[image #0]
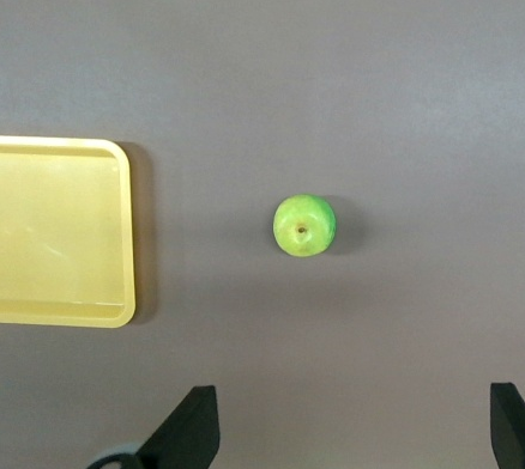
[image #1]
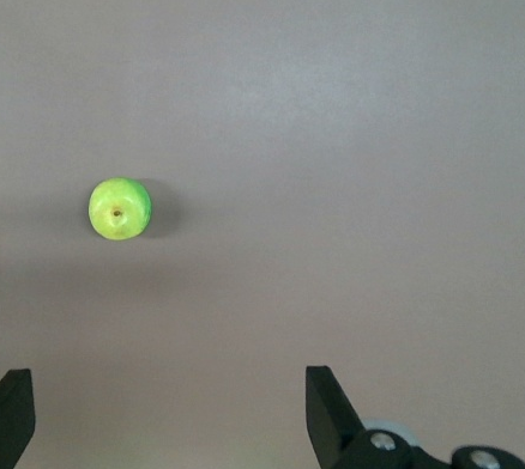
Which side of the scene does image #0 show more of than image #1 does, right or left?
left

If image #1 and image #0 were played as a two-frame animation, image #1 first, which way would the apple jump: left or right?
right

